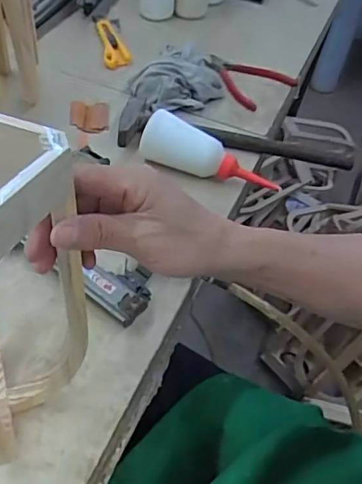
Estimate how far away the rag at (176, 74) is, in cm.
73.8
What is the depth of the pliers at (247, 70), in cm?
77.0
